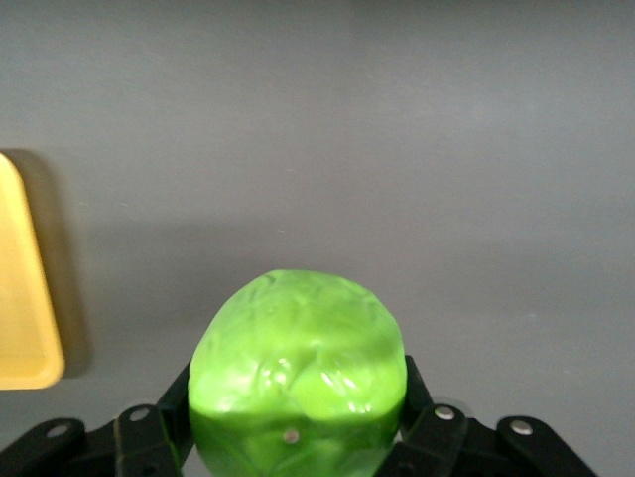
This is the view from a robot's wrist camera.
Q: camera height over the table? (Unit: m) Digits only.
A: 0.389
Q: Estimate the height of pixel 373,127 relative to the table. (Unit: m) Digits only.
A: 0.000
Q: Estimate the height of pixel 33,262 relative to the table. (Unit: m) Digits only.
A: 0.018
